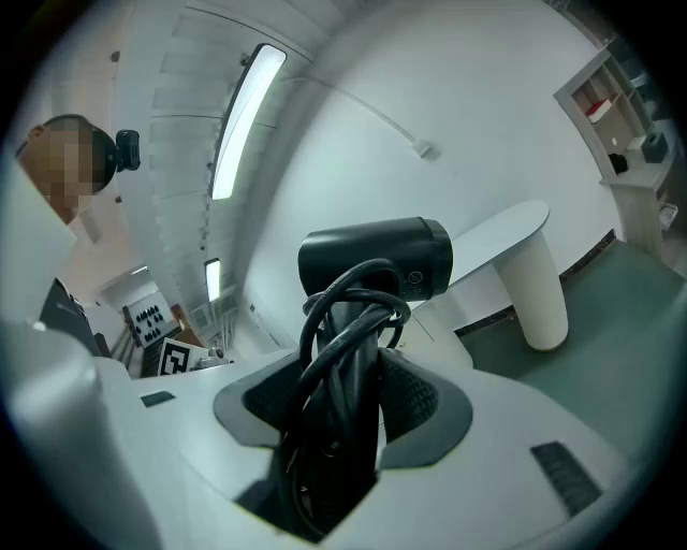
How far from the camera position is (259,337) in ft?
12.956

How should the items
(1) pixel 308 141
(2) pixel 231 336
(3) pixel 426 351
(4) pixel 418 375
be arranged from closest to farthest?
(4) pixel 418 375 → (3) pixel 426 351 → (1) pixel 308 141 → (2) pixel 231 336

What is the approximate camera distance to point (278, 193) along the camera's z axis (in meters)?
1.572

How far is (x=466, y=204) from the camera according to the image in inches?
32.49

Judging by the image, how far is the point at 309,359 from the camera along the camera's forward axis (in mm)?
95

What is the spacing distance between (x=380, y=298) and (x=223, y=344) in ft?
20.323

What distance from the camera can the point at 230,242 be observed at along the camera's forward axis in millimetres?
2257

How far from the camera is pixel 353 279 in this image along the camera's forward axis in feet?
0.328

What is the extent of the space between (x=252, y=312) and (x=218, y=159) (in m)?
3.233

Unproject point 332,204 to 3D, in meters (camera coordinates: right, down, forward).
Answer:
(-0.100, -0.573, 1.313)

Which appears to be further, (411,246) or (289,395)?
(411,246)

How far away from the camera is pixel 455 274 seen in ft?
2.000

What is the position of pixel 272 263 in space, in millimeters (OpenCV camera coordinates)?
(-997, -116, 2132)

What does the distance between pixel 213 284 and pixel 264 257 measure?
0.989 metres

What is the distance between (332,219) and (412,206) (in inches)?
26.65

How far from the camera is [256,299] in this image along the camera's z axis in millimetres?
2931

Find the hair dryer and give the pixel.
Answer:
(376,258)

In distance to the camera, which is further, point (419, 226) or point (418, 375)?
point (419, 226)
